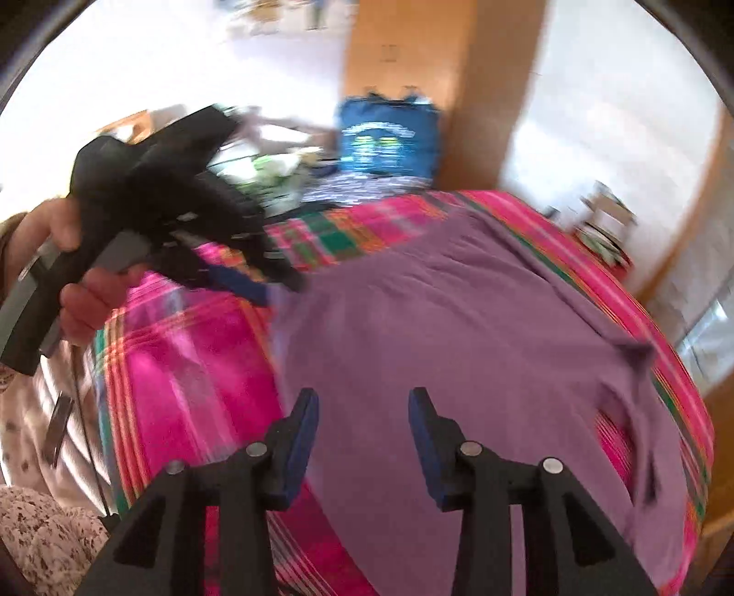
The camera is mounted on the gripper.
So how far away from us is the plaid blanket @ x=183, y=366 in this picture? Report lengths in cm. That's 18.3 cm.
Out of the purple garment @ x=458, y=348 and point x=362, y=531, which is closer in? It's point x=362, y=531.
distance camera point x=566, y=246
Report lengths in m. It's about 0.405 m away.
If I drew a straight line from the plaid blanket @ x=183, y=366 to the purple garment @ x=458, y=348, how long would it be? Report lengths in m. 0.217 m or so.
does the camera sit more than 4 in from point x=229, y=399 yep
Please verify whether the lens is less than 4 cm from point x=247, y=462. nope
